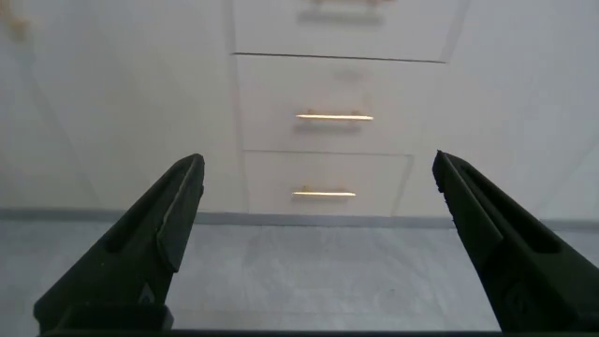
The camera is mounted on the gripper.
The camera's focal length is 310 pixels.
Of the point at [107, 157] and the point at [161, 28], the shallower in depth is the point at [161, 28].
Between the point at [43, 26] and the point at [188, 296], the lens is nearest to the point at [43, 26].
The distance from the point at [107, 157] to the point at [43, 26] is twelve inches.
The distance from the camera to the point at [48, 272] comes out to thirty inches.
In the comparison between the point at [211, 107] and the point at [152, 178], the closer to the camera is the point at [211, 107].
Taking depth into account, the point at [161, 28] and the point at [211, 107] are six inches apart.
